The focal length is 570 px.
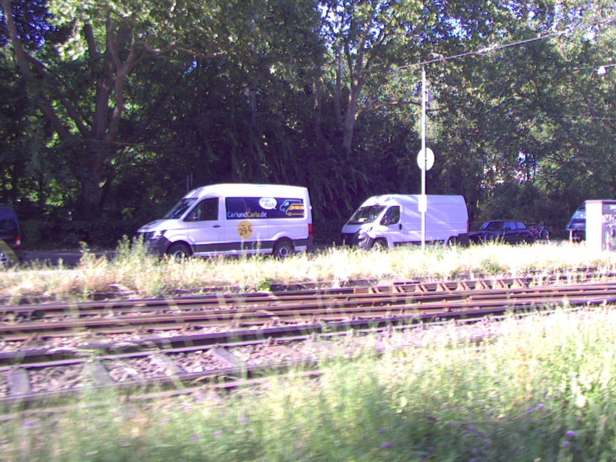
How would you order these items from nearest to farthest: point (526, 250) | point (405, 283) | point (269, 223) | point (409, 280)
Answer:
point (405, 283) < point (409, 280) < point (526, 250) < point (269, 223)

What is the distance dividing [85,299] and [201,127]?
16860 millimetres

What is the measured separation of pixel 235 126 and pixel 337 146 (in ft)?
19.7

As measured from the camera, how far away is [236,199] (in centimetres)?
1886

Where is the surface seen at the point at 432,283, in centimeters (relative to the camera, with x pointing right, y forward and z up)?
(267, 1225, -107)

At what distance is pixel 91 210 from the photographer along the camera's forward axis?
77.0 feet

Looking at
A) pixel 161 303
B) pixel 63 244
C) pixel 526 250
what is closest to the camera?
pixel 161 303

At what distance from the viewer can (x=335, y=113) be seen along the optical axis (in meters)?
30.7

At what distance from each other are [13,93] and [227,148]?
8696 mm

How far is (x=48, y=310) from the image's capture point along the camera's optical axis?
27.9 feet

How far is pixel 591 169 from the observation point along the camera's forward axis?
44689 mm

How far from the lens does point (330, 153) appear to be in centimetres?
2859

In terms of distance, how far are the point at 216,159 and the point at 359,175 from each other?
738cm

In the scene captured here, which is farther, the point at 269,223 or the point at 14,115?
the point at 14,115

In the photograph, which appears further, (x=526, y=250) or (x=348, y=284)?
(x=526, y=250)

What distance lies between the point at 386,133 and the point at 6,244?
855 inches

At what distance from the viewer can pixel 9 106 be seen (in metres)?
22.0

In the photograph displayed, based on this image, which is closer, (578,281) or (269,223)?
(578,281)

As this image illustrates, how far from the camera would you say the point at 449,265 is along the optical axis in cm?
1397

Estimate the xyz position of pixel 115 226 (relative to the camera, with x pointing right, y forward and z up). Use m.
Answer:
(-7.51, 22.82, 0.20)

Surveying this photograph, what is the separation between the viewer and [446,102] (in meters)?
31.3

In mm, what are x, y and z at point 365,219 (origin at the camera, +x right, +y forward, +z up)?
(2240, 22042, 417)

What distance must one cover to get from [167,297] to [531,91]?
131ft
